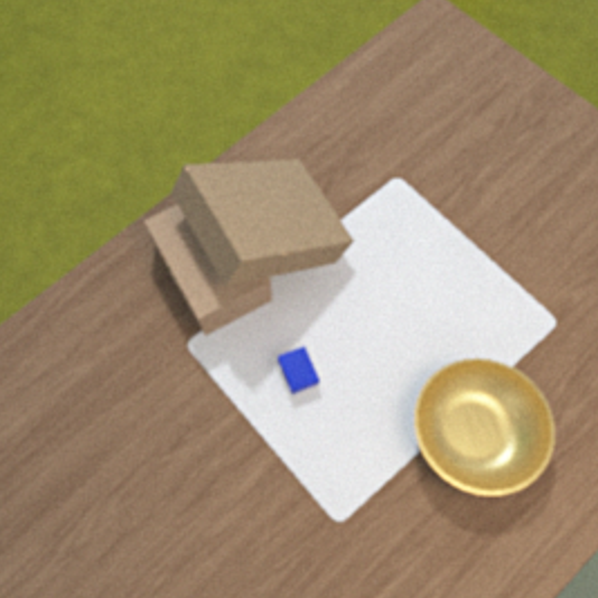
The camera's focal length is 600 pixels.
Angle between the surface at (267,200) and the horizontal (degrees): 33 degrees
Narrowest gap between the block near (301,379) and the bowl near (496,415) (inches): 3.5 in
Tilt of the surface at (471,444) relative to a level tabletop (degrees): 0 degrees
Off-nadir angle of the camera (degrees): 23 degrees
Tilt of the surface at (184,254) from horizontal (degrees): 0 degrees
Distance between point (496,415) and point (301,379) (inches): 7.2 in
